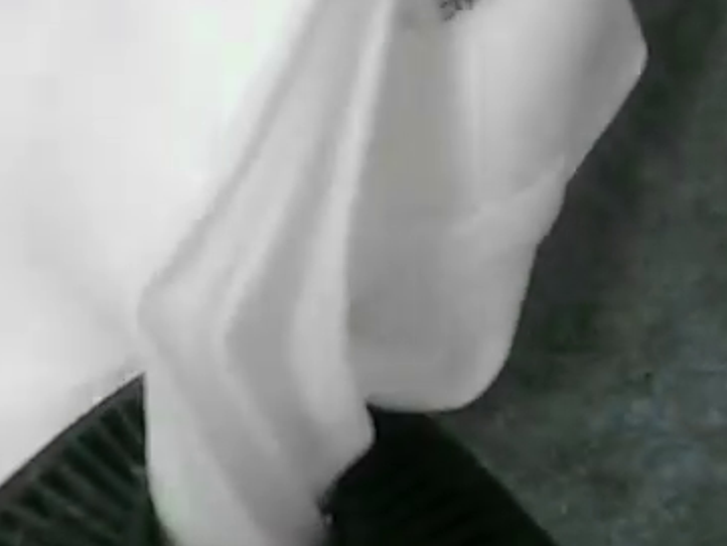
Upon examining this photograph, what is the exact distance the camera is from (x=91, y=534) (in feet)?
0.308

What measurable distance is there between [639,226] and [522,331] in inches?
0.82

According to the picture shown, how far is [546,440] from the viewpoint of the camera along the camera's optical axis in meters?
0.134

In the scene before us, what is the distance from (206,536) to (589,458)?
5.7 centimetres

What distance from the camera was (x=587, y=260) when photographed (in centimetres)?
12.4

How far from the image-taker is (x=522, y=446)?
5.28 inches

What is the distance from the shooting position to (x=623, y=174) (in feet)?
0.395

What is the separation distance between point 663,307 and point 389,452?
0.142 feet

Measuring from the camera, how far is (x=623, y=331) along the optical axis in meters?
0.127

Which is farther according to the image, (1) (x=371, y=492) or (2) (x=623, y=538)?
(2) (x=623, y=538)

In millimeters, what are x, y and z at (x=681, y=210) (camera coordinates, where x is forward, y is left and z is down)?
(121, -41, -8)

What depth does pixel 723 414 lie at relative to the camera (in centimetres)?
13.1

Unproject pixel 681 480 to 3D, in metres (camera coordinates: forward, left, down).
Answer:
(0.134, -0.045, 0.030)

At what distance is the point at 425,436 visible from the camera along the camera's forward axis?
0.116 metres

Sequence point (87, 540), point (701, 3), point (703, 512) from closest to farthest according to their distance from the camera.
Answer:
point (87, 540), point (701, 3), point (703, 512)

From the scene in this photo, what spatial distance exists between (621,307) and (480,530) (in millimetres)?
43

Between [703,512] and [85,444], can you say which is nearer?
[85,444]
